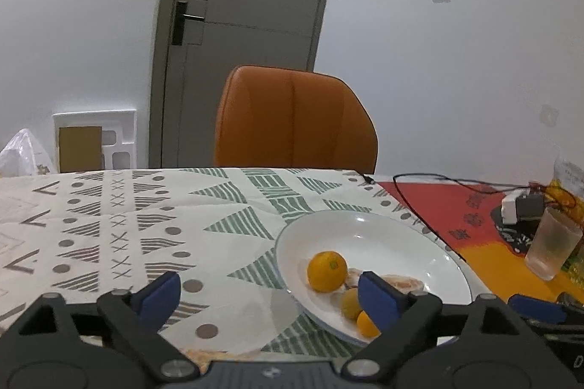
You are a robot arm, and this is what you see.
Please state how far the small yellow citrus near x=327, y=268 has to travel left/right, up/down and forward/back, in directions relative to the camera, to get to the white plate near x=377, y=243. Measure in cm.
right 7.2 centimetres, then up 1.3 centimetres, then forward 6.8 centimetres
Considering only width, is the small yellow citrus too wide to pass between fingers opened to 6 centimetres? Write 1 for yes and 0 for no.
0
